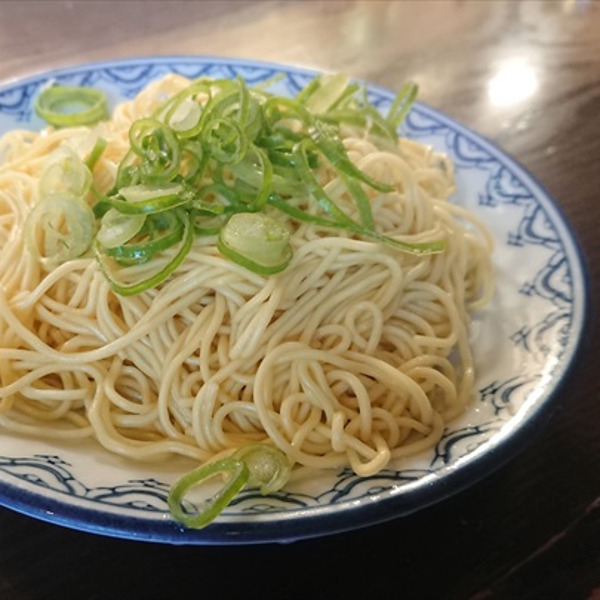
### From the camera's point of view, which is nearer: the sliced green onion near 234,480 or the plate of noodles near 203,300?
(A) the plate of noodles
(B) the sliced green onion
B

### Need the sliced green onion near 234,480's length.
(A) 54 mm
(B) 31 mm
B

